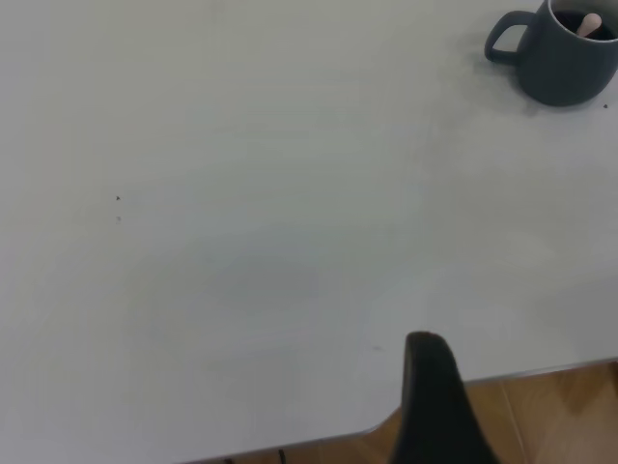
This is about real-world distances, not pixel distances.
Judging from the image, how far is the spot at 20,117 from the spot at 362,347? 15.4in.
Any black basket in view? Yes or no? No.
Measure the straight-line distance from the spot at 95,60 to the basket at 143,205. No basket visible.
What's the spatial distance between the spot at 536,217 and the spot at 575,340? 4.5in.
